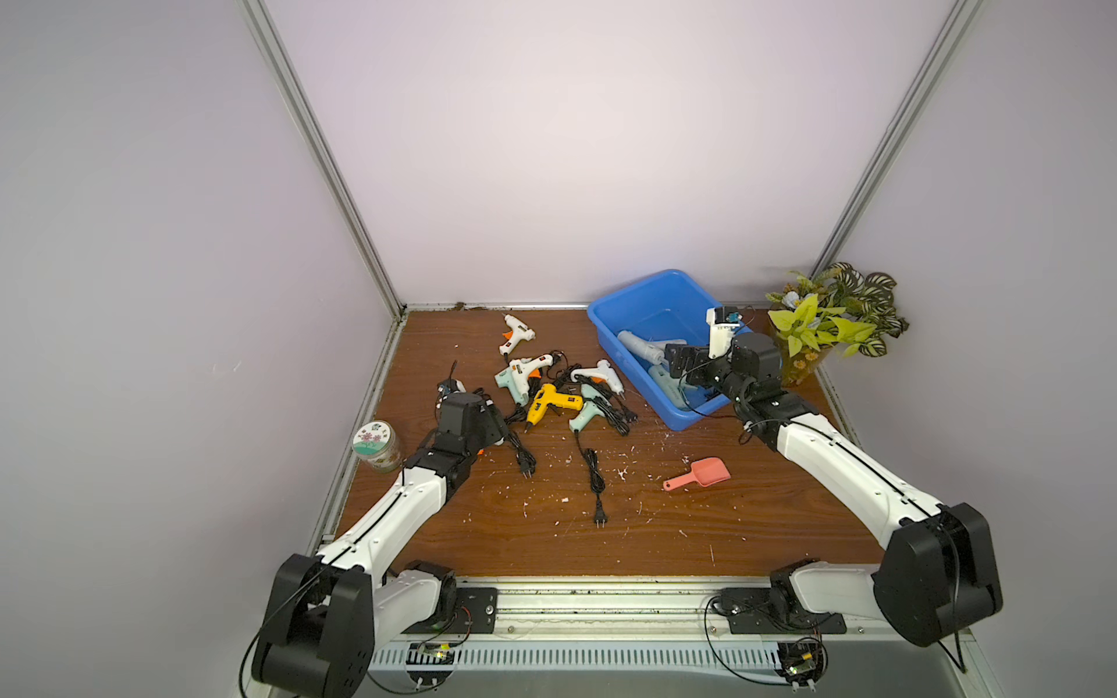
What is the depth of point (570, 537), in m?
0.838
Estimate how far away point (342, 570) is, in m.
0.434
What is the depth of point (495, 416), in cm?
81.2
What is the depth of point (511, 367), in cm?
106.0
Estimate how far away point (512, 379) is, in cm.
104.1
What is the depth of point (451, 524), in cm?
86.2
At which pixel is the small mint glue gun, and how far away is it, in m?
(591, 409), 0.997 m
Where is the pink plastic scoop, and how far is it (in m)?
(712, 470), 0.912 m
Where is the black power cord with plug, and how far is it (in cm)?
(597, 483), 89.7 cm
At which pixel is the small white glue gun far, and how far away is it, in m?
(519, 331), 1.172 m
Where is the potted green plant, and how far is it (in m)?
(806, 316), 0.872 m
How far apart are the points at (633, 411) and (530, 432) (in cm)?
25.2
